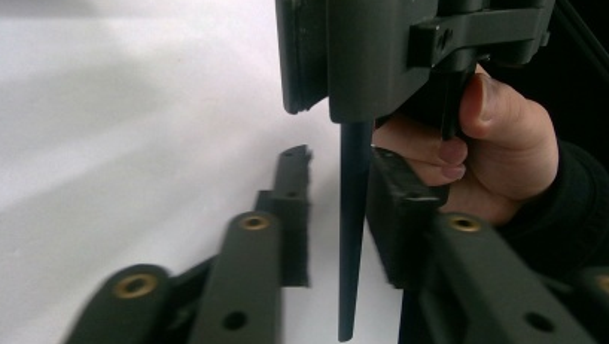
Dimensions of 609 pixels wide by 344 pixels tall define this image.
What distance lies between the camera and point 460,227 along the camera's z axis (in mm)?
72

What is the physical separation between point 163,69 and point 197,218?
3.95 inches

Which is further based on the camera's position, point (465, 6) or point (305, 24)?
point (465, 6)

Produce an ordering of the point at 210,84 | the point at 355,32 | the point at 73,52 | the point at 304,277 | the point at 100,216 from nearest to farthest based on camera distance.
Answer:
1. the point at 355,32
2. the point at 304,277
3. the point at 100,216
4. the point at 73,52
5. the point at 210,84

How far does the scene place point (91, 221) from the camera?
0.412 ft

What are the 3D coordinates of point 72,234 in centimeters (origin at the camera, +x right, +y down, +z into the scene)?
(-8.6, 2.3, 11.9)

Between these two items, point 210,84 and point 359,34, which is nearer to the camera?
point 359,34

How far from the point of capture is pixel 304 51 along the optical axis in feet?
0.234

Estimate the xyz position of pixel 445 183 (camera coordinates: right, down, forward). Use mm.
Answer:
(71, 6, 162)

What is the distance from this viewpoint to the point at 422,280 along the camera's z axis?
0.263 feet

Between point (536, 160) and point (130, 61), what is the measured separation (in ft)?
0.720

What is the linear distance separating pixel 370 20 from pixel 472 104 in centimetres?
7.8

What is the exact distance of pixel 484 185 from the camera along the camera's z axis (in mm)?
174

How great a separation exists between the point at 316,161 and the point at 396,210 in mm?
187

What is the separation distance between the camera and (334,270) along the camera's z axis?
8.18 inches

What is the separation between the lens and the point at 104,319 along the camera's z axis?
0.171 feet

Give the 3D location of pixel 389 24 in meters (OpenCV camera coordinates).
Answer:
(0.017, -0.030, 0.064)

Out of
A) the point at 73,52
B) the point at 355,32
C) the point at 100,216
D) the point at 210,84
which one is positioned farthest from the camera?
the point at 210,84

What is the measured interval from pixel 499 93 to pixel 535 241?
112mm

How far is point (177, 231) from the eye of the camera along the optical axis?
149mm

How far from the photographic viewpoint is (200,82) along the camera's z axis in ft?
0.710

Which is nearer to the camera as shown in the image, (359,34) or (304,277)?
(359,34)

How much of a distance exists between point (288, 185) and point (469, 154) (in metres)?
0.123
